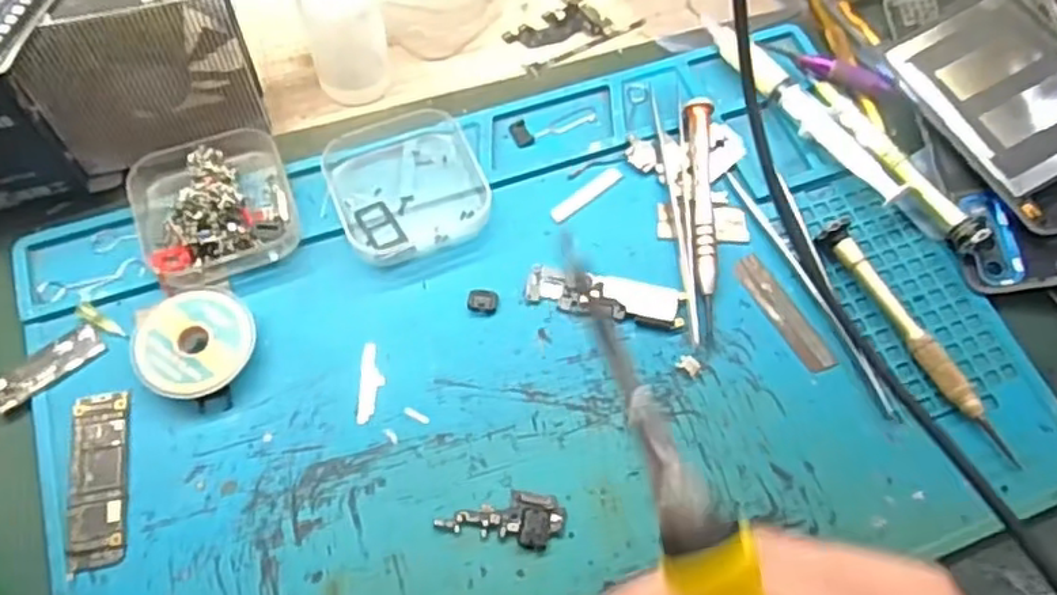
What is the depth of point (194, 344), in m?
0.30
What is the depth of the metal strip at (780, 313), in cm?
32.7
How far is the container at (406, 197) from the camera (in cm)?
34.2
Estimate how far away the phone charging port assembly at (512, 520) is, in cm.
28.7
